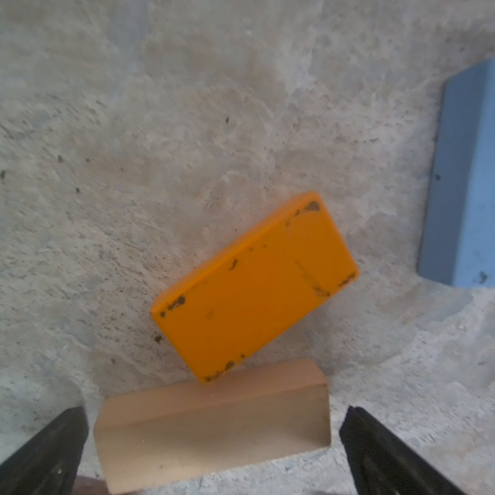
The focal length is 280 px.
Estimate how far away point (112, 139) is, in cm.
8.2
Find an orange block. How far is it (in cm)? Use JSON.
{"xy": [254, 287], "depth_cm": 8.0}
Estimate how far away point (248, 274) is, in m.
0.08
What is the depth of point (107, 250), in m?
0.09
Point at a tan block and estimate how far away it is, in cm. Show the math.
Pixel: (218, 432)
Opposite edges: (97, 450), (328, 398)
Size in pixels = √((328 - 97)² + (450 - 398)²) = 237 px
True size ≈ 7.4 cm
Distance = focal length · true size / size in pixels = 280 · 7.4 / 237 = 8.7 cm
